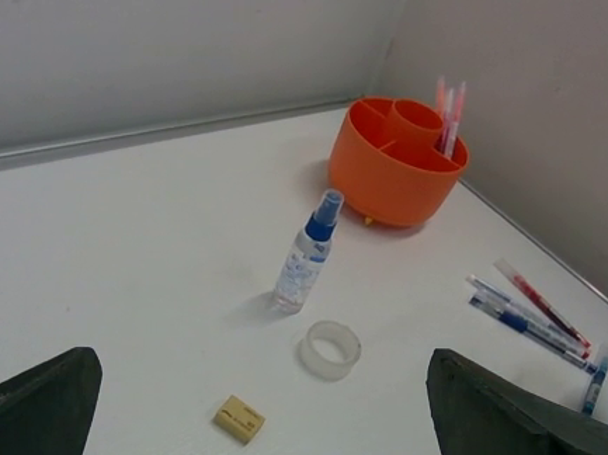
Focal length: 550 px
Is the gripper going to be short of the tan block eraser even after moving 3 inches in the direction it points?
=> Yes.
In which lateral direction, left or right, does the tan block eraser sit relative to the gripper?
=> The answer is left.
